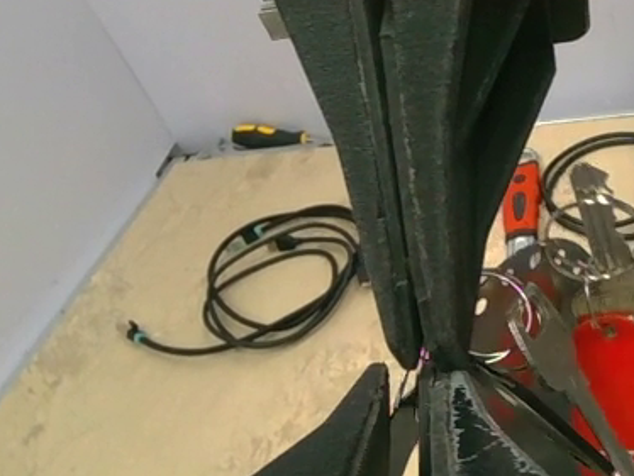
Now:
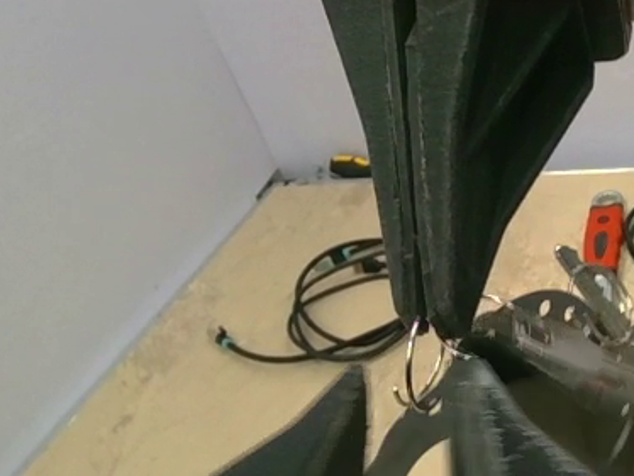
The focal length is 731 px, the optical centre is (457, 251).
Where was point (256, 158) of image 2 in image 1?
[151, 133]
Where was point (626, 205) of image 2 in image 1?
[541, 162]
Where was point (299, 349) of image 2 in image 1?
[217, 339]
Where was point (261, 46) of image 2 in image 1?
[144, 13]
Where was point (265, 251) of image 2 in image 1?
[171, 234]
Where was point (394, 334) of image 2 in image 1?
[315, 315]
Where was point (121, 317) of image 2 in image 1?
[19, 319]
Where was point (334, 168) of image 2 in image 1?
[237, 139]
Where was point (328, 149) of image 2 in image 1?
[229, 119]
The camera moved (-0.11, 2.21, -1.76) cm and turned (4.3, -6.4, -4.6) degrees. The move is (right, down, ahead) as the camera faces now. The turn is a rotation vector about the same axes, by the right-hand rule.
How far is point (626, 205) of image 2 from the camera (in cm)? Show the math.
Same point in image 1: (541, 162)
Lens distortion: small
With the camera's turn undone = (541, 162) rotated by (-4.3, 6.4, 4.6) degrees = (629, 226)
Shift in y = 226 - 205 = 21 px
Pixels from centre = 226 - 251 = -25 px
Depth = (focal length * move down - pixels from centre * move ahead) / shift = (731 * 2.21 - (-25) * (-1.76)) / 21 = (1615.51 - 44) / 21 = 1571.51 / 21 = 74.8 cm
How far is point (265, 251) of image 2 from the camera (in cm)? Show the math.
Same point in image 1: (171, 234)
Lens distortion: small
With the camera's turn undone = (171, 234) rotated by (-4.3, 6.4, 4.6) degrees = (262, 270)
Shift in y = 270 - 251 = 19 px
Pixels from centre = 270 - 251 = 19 px
Depth = (focal length * move down - pixels from centre * move ahead) / shift = (731 * 2.21 - 19 * (-1.76)) / 19 = (1615.51 - (-33.44)) / 19 = 1648.95 / 19 = 86.8 cm
